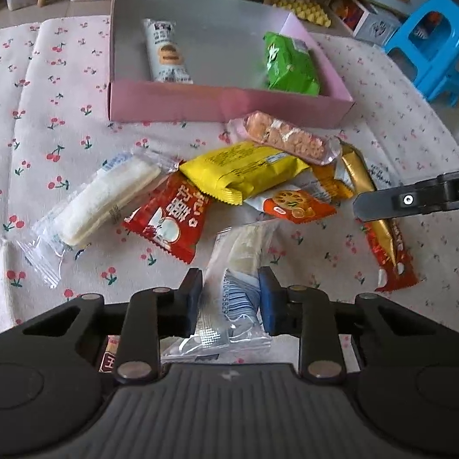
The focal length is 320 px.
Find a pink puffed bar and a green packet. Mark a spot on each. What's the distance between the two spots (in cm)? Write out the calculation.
Pink puffed bar: at (284, 135), depth ≈ 26.2 cm
Green packet: at (290, 63), depth ≈ 31.0 cm
Difference in the image plane ≈ 8.9 cm
Depth difference = 31.0 - 26.2 = 4.8 cm
Distance = √(difference in the image plane² + depth difference²) = √(8.9² + 4.8²) = 10.1 cm
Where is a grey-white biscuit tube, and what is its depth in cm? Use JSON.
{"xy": [167, 52], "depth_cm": 27.8}
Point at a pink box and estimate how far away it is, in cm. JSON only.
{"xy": [231, 105], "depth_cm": 27.6}
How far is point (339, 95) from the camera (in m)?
0.331
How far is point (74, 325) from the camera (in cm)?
7.3
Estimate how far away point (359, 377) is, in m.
0.055
